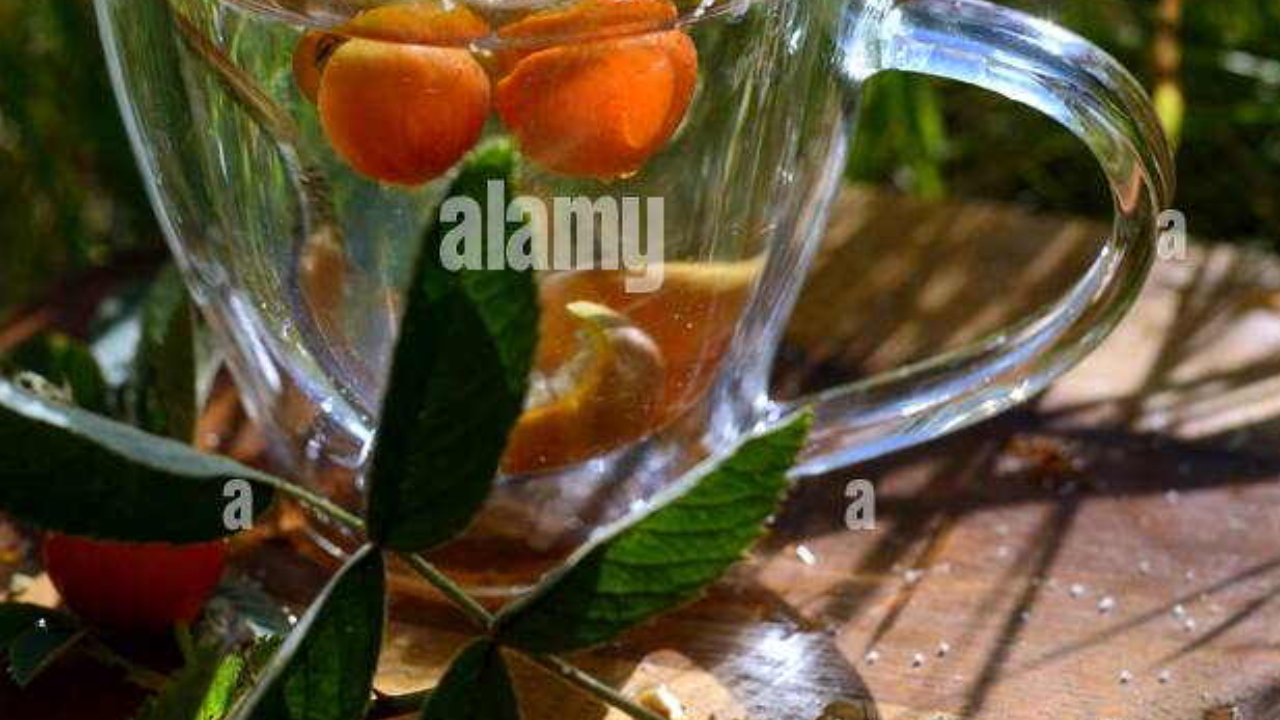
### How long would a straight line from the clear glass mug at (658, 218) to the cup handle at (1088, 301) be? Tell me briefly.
About 4.8 cm.

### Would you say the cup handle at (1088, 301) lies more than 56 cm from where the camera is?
no

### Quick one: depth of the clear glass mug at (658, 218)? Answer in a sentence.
It's about 39.5 cm away.

